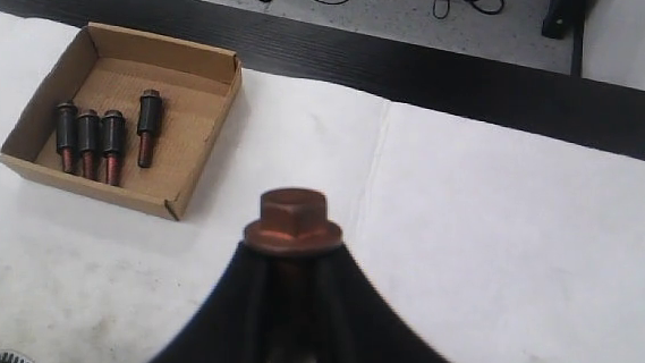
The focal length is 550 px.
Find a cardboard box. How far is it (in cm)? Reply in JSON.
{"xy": [203, 137], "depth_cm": 50.2}
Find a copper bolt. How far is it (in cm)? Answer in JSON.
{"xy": [291, 220], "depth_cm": 10.9}
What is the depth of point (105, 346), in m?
0.412
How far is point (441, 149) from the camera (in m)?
0.484
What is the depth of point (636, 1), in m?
1.077
